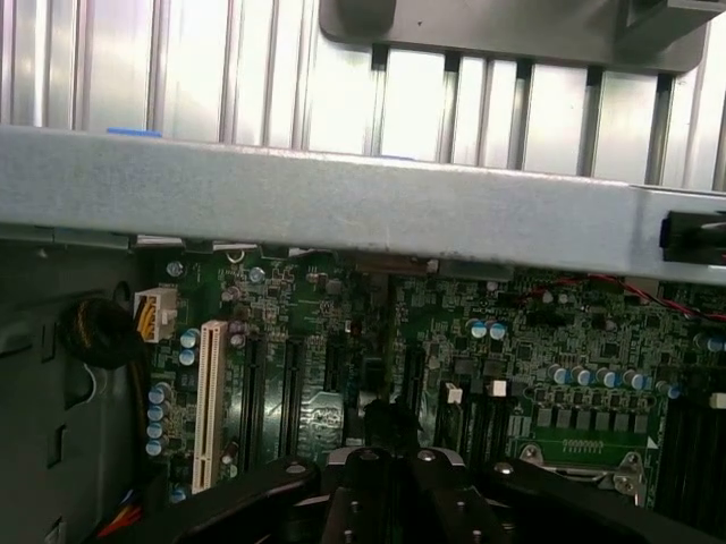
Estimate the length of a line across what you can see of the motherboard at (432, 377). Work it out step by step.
True size ≈ 28.4 cm
Endpoints: (152, 373), (691, 381)
Apparent size = √((691 - 152)² + (381 - 373)²) = 539 px
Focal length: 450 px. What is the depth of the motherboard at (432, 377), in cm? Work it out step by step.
Depth = focal length × true size / apparent size = 450 × 28.4 / 539 = 23.7 cm
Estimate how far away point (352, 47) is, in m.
0.24
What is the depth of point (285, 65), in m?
0.24
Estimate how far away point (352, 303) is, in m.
0.23
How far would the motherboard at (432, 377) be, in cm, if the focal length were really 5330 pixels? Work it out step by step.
Depth = focal length × true size / apparent size = 5330 × 28.4 / 539 = 280.8 cm
